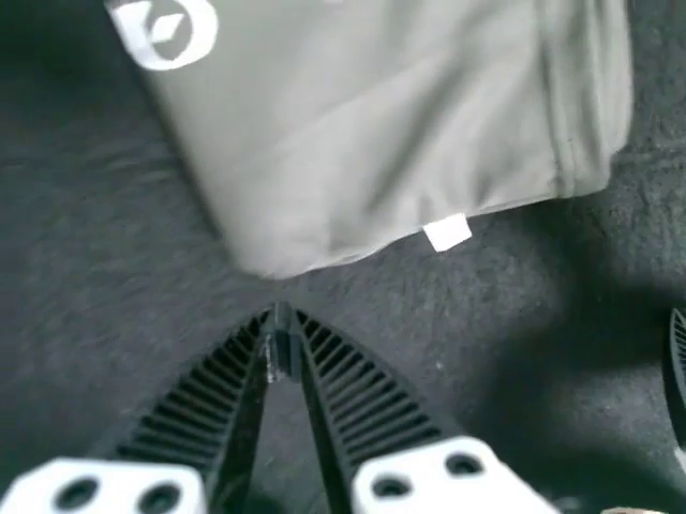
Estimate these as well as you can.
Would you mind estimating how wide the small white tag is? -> 19mm
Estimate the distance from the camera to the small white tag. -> 222mm
